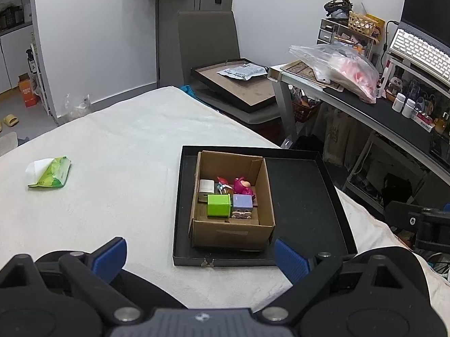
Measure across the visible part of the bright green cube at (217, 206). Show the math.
True size ≈ 5.0 cm
Edges: (207, 206), (231, 206)
Size in the image = 231 − 207 = 24 px
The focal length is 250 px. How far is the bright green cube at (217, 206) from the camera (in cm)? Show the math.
Depth = focal length × true size ÷ size in the image = 250 × 5.0 ÷ 24 = 52.1 cm
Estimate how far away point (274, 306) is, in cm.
6.2
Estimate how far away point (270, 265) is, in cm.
46.6
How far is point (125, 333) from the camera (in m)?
0.05
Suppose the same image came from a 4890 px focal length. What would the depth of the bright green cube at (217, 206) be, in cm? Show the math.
Depth = focal length × true size ÷ size in the image = 4890 × 5.0 ÷ 24 = 1018.8 cm
